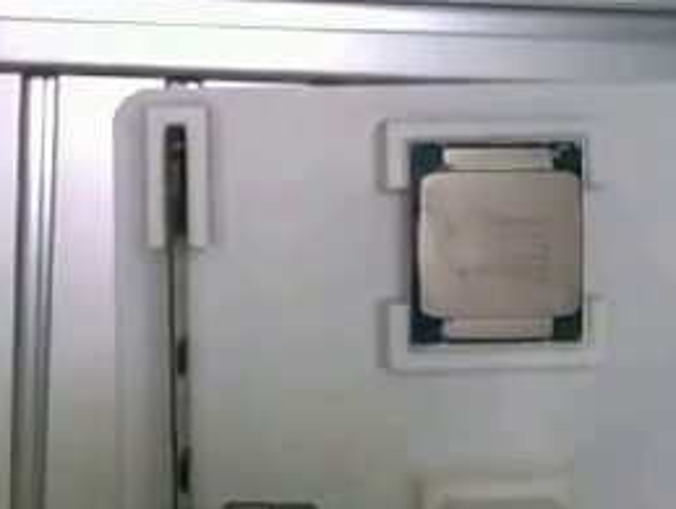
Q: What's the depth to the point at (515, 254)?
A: 27.3 cm
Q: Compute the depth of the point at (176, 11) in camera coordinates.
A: 27.5 cm
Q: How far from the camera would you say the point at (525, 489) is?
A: 29.0 cm
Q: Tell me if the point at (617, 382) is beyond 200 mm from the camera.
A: Yes
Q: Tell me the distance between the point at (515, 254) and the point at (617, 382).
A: 5.0 cm
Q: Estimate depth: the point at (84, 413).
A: 28.1 cm
